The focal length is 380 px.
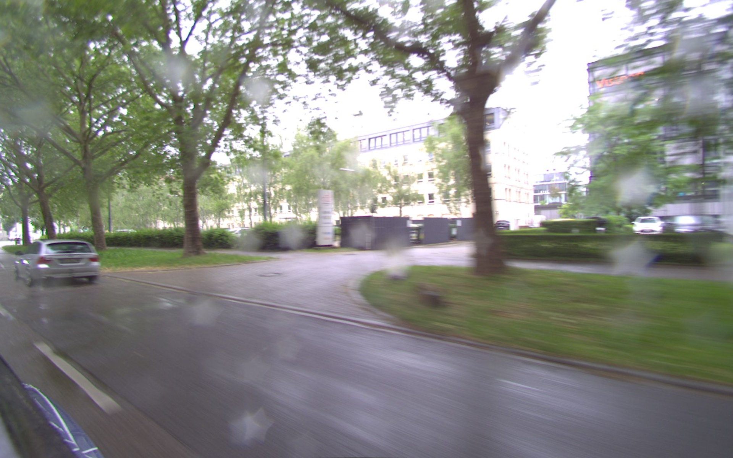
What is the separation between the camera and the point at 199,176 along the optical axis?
18.6 metres

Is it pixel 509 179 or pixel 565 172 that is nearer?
pixel 565 172

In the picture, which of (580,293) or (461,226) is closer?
(580,293)

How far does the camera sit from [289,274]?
11.9 metres

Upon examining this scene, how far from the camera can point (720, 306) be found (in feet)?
18.0

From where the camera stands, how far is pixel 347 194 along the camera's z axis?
127 ft

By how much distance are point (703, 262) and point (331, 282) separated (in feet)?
31.5

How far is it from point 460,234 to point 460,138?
2207cm

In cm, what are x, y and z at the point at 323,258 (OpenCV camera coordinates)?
(-153, 123, 1584)

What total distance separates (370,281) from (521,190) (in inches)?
2584

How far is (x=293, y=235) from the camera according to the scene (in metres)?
21.8

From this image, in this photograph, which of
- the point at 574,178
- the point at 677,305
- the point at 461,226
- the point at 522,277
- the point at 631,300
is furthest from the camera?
the point at 574,178

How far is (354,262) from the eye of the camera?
13.7 meters

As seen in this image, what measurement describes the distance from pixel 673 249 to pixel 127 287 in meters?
15.1

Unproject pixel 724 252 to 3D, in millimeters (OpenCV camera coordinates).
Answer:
(9925, 662, 10384)

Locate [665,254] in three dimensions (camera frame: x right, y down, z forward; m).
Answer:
(8.68, 0.75, 10.84)

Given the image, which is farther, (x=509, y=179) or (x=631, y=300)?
(x=509, y=179)

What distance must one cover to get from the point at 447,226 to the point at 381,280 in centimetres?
2016

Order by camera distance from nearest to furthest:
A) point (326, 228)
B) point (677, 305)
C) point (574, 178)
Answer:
point (677, 305) < point (326, 228) < point (574, 178)

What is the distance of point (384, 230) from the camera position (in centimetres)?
2208

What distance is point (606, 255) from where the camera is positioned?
1170 centimetres

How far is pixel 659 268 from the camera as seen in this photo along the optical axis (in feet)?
30.5

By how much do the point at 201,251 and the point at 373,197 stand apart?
4247 centimetres
